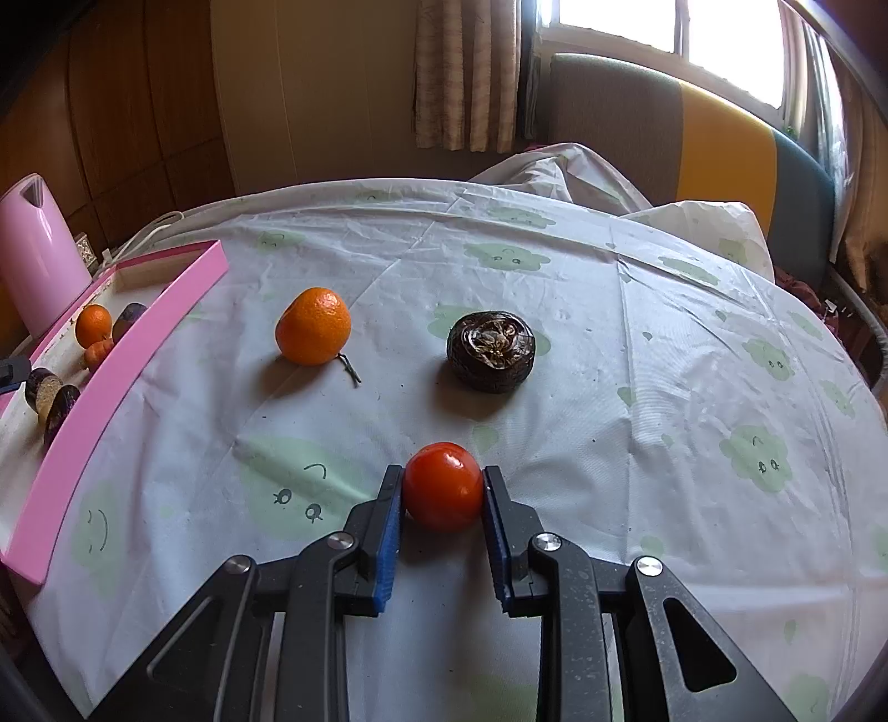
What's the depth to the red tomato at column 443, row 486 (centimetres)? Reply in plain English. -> The depth of the red tomato at column 443, row 486 is 10.3 centimetres.
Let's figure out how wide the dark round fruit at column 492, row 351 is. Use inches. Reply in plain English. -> The estimated width of the dark round fruit at column 492, row 351 is 1.6 inches.
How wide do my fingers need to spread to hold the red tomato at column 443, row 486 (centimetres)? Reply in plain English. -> The red tomato at column 443, row 486 is roughly 2.6 centimetres across.
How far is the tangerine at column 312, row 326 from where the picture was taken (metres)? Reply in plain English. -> Relative to the camera, the tangerine at column 312, row 326 sits at a depth of 0.151 metres.
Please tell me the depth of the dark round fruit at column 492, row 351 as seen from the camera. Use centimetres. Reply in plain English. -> The dark round fruit at column 492, row 351 appears at a camera distance of 14.5 centimetres.
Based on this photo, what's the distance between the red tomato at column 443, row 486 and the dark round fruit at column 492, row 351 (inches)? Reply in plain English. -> Going straight from the red tomato at column 443, row 486 to the dark round fruit at column 492, row 351 covers 2.6 inches.
